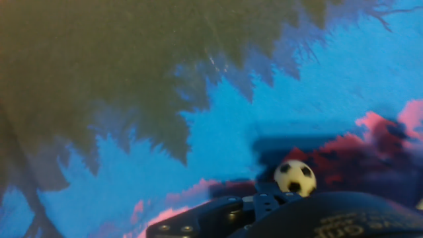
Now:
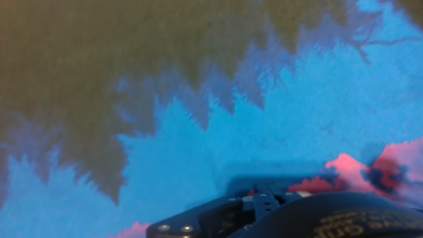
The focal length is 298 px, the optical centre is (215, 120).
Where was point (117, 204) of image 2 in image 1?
[185, 166]
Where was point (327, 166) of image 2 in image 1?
[357, 123]
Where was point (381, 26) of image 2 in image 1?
out of view
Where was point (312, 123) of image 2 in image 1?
[342, 88]
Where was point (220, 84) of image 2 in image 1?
[260, 61]
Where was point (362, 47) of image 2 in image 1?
[383, 17]
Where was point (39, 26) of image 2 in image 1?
[106, 26]
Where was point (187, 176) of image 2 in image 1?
[238, 140]
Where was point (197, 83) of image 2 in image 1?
[241, 63]
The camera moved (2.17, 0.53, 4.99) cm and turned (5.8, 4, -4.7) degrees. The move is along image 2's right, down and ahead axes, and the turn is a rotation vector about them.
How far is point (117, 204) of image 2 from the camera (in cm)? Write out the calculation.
Match in image 1: (185, 166)
Lens distortion: small
With the camera's turn undone = (185, 166) rotated by (-5.8, -4, 4.7) degrees = (158, 195)
Disparity in x = 158 - 117 = 41 px
Pixels from centre = 158 - 215 = -57 px
Depth = (focal length * move right - pixels from centre * move ahead) / disparity = (298 * 2.17 - (-57) * 4.99) / 41 = (646.66 - (-284.43)) / 41 = 931.09 / 41 = 22.7 cm
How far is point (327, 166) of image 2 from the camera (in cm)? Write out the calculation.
Match in image 1: (357, 123)
Lens distortion: small
With the camera's turn undone = (357, 123) rotated by (-5.8, -4, 4.7) degrees = (331, 163)
Disparity in x = 331 - 327 = 4 px, too small to triangulate
Estimated depth ~ 23.8 cm
